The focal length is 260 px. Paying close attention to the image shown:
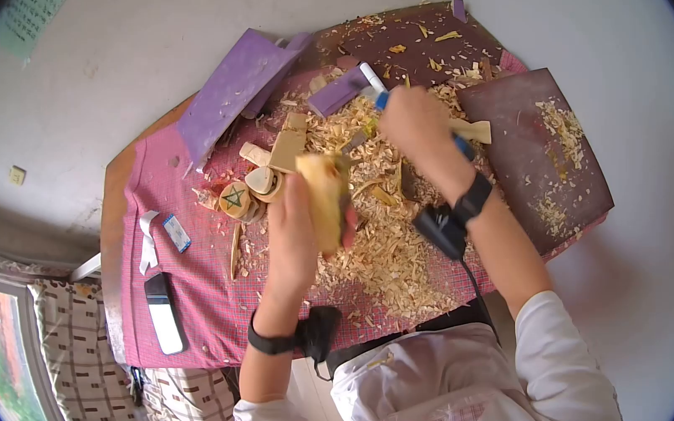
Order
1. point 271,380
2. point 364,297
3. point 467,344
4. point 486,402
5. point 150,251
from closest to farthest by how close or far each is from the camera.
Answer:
point 486,402, point 271,380, point 364,297, point 467,344, point 150,251

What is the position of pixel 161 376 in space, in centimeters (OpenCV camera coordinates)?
(-73.7, 69.1, 71.5)

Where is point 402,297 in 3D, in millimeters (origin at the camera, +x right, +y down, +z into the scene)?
(82, 108, 301)

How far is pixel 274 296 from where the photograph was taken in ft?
0.689

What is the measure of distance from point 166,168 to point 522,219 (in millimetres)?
659

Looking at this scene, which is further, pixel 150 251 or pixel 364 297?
pixel 150 251

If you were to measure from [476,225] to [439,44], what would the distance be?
0.362m

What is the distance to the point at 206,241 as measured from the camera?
387 mm

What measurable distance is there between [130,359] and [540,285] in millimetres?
761

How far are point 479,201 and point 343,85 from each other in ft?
0.883

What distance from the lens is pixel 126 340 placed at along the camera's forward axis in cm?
37.9

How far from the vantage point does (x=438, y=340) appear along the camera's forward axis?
39.2 cm

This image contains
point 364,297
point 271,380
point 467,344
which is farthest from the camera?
point 467,344

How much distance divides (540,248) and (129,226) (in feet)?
2.558

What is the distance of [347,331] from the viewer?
0.305 metres

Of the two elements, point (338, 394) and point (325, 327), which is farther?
point (338, 394)

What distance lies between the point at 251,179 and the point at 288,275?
18.5 centimetres

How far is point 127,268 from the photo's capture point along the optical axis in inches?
16.54

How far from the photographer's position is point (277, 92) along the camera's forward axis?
433 mm

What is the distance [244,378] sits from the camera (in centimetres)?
25.2

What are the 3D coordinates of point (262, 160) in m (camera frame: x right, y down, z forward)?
(-0.117, -0.079, 0.387)

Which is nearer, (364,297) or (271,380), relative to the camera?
(271,380)

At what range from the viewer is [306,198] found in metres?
0.215
